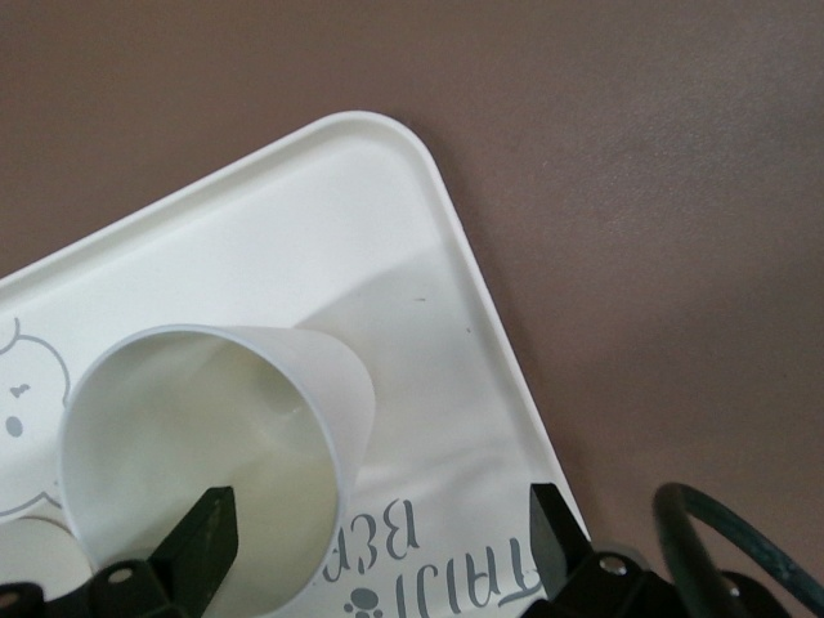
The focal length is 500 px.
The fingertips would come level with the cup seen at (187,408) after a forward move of 1.0 cm.
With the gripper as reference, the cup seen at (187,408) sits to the left.
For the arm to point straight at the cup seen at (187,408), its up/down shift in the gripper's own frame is 2.5 cm up.
